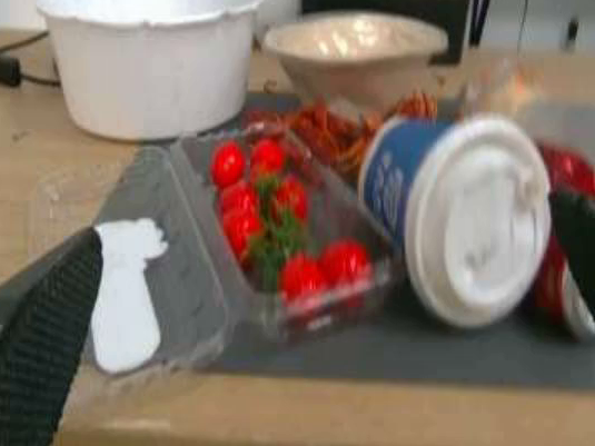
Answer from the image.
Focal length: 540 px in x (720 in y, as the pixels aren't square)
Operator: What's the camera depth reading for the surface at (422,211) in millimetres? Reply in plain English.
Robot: I'd say 284 mm.
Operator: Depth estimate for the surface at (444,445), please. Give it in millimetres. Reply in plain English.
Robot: 250 mm or so.
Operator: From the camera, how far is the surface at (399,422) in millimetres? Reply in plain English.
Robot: 259 mm.
